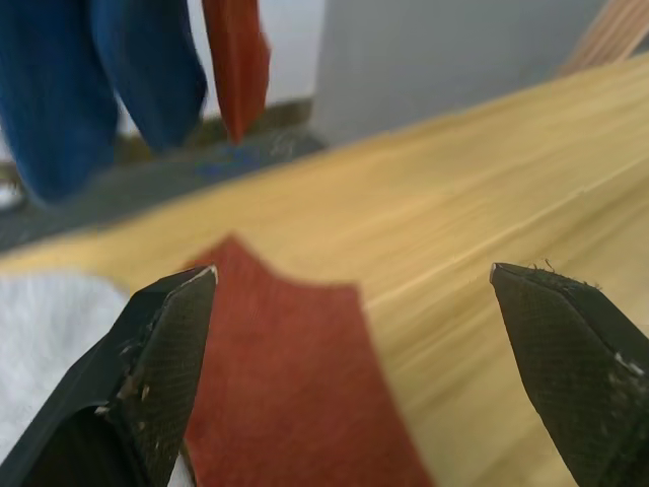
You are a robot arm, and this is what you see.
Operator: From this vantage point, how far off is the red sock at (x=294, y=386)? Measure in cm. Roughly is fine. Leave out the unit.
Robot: 15
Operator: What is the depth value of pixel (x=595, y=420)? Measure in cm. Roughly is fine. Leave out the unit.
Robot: 6
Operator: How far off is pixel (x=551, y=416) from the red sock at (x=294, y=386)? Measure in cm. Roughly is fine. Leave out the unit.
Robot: 10
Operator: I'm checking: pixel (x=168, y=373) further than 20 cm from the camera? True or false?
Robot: false
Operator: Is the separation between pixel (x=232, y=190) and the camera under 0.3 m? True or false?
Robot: true
